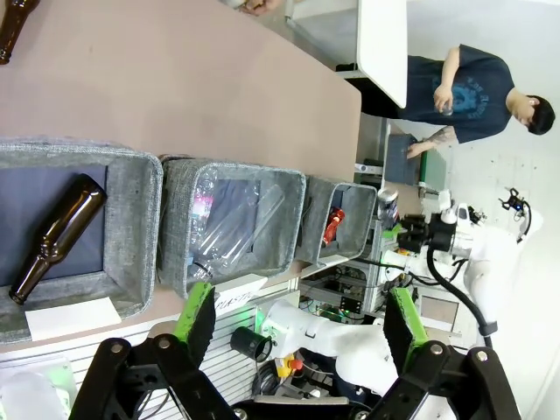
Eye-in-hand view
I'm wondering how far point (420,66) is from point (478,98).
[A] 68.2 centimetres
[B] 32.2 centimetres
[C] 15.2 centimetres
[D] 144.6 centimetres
B
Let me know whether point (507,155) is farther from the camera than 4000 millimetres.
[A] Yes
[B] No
B
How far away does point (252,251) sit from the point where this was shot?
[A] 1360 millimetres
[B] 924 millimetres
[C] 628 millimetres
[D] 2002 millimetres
C
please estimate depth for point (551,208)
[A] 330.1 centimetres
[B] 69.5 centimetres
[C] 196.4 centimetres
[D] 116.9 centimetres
C
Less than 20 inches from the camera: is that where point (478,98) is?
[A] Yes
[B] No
B
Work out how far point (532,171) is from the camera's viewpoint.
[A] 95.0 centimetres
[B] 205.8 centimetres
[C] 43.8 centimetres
B
